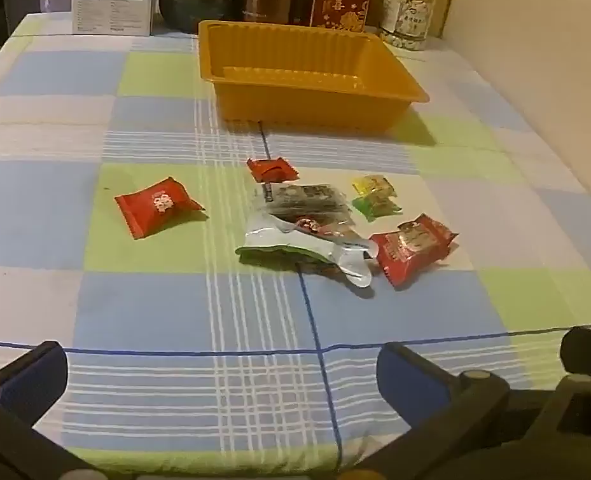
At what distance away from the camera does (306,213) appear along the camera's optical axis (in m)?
0.42

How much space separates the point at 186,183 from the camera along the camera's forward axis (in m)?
0.45

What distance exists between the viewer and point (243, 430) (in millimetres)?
282

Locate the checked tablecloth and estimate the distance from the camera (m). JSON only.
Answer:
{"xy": [13, 223], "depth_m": 0.358}

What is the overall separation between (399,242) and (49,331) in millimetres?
286

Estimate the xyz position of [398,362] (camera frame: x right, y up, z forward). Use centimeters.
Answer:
(2.9, -3.3, 12.4)

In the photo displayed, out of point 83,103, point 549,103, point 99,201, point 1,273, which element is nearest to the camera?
point 1,273

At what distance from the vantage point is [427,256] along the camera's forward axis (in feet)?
1.33

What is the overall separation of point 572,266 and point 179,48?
0.62m

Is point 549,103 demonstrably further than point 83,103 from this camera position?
Yes

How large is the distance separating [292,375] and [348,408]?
46mm

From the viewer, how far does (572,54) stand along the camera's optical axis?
1.957ft

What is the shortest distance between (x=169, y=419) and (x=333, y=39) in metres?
0.57

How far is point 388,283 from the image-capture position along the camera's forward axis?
39.7 cm

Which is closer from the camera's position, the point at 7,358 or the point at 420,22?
the point at 7,358

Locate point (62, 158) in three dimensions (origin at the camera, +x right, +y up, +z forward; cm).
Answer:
(-23.5, 8.3, 43.5)

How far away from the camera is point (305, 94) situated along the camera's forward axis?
511 millimetres

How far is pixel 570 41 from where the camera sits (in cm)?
59.6
